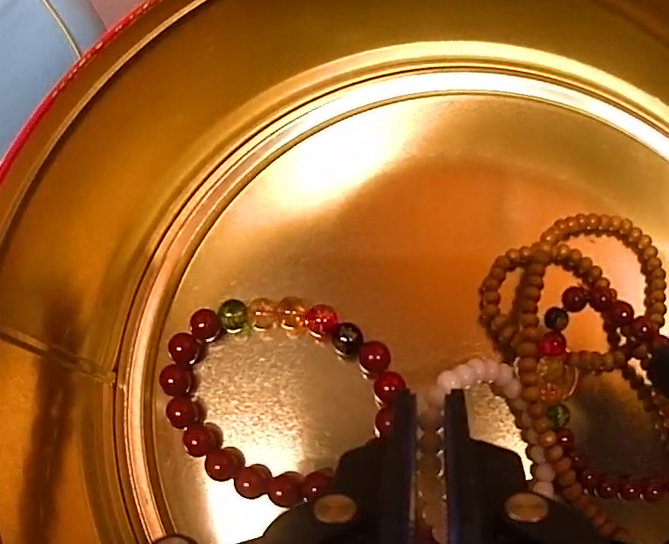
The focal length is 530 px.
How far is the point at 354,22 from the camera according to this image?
0.164 m

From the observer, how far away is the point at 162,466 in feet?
0.488

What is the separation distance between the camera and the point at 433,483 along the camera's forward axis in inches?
4.92

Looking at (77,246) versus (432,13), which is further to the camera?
(432,13)

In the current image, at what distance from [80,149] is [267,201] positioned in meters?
0.073

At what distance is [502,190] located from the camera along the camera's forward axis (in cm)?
17.7

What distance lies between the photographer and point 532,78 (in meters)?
0.186

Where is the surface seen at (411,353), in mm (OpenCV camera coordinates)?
(23, 25, 159)

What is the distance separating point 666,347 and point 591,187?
0.265 feet

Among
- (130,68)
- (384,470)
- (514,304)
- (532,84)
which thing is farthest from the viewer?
(532,84)

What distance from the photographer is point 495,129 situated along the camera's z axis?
0.605 feet

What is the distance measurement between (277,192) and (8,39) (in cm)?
42.5

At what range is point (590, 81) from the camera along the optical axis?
0.181m

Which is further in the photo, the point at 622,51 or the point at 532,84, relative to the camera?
the point at 532,84

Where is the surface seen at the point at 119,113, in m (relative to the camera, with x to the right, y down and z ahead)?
(-0.058, -0.041, 0.127)

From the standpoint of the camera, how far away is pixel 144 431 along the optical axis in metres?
0.152

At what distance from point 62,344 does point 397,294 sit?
0.103 meters

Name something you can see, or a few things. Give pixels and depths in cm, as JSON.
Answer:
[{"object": "tin", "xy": [33, 248], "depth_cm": 11.2}]
